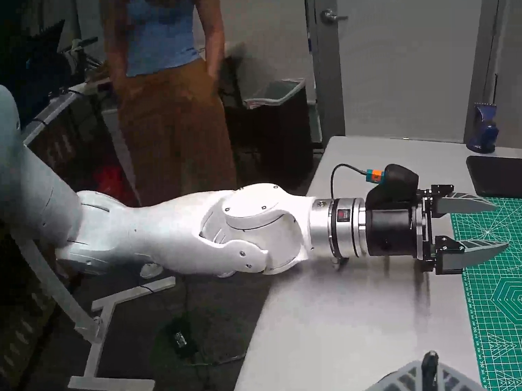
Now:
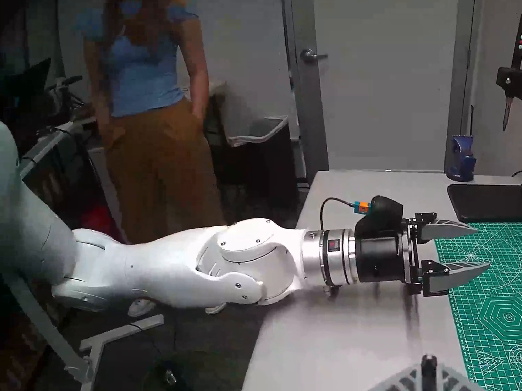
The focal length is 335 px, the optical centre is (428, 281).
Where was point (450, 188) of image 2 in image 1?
[469, 159]
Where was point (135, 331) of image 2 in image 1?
[146, 292]
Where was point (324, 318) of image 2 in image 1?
[331, 290]
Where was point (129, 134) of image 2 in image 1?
[142, 94]
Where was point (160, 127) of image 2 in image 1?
[174, 87]
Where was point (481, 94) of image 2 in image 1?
[506, 63]
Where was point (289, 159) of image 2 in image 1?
[305, 123]
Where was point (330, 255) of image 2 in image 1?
[338, 226]
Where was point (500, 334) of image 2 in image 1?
[514, 317]
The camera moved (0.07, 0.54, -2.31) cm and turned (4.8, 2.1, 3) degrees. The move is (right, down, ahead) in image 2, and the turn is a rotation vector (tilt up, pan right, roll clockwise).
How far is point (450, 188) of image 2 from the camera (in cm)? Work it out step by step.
Match in image 1: (469, 159)
Lens distortion: small
With the camera's turn undone = (469, 159) rotated by (-4.8, -2.1, -3) degrees = (450, 189)
Disparity in y = 189 - 188 = 1 px, too small to triangulate
Estimated depth: about 78.2 cm
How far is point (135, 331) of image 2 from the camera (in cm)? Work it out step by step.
Match in image 1: (146, 292)
Lens distortion: too large to triangulate
Estimated depth: about 145.2 cm
